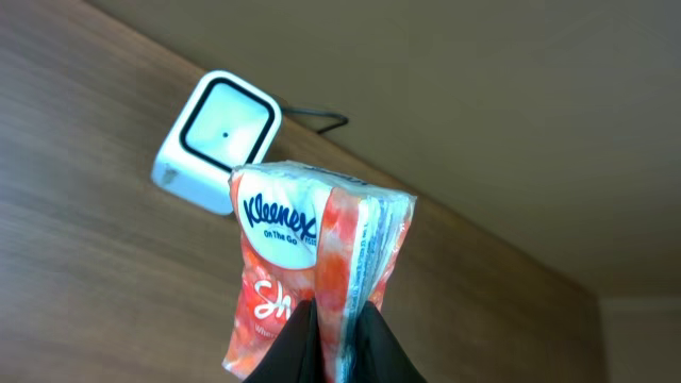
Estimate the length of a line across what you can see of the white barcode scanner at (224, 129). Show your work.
True size ≈ 13.6 cm
Edges: (185, 198), (250, 86)
Size in pixels = sqrt((250 - 185)^2 + (198 - 86)^2) = 129 px
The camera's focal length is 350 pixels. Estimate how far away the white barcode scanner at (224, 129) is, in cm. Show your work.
Distance from the camera = focal length * true size / size in pixels = 350 * 13.6 / 129 = 36.9 cm
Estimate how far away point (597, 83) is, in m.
0.318
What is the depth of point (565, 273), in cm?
67.7
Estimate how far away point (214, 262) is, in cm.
36.8
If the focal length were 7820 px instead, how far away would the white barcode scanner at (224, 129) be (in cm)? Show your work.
Distance from the camera = focal length * true size / size in pixels = 7820 * 13.6 / 129 = 824.4 cm
